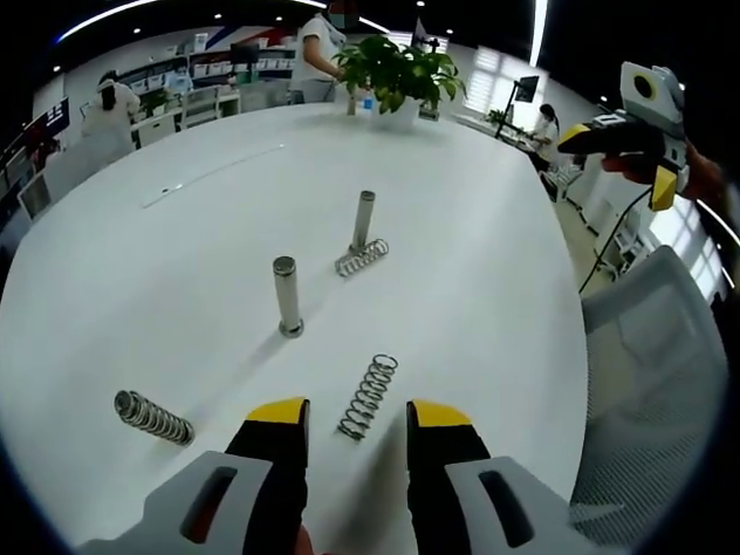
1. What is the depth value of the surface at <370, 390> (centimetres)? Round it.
It's roughly 13 cm from the lens.
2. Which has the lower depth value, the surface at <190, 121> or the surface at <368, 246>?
The closer one is the surface at <368, 246>.
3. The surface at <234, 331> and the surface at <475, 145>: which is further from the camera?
Looks like the surface at <475, 145>.
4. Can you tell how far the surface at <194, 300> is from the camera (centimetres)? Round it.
15 cm or so.
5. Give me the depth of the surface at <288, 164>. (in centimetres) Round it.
That's 35 cm.
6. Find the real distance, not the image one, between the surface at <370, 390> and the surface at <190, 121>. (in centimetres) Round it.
approx 303 cm
